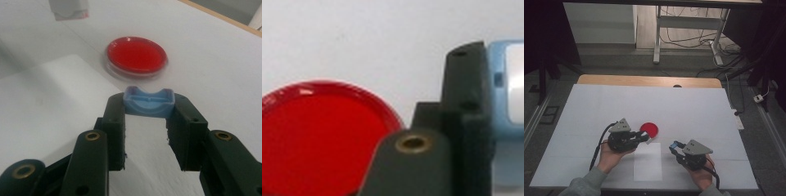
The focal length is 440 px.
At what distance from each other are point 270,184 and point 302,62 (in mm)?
89

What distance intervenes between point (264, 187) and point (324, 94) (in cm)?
5.6

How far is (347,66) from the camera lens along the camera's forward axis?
26.3cm

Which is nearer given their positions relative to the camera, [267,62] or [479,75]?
[479,75]

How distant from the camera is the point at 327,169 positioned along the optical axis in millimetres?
200

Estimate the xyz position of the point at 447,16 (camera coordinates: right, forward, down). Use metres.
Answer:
(0.038, 0.305, -0.056)

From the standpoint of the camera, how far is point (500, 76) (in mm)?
98

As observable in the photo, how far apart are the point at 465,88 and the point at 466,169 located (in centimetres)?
1.7

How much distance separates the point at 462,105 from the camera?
0.09 metres

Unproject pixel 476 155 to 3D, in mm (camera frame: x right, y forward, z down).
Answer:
(16, 83, 11)

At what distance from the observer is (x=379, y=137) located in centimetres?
21.4

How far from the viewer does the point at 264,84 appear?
0.25 metres

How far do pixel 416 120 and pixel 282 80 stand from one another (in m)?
0.17

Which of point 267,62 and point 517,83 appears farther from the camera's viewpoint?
point 267,62

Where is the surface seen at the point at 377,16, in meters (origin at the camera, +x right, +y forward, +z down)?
(-0.009, 0.297, -0.053)

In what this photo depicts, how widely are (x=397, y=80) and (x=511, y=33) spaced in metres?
0.10

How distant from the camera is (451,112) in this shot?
0.275 ft

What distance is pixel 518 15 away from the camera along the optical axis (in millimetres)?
316

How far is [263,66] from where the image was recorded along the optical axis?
0.844 feet
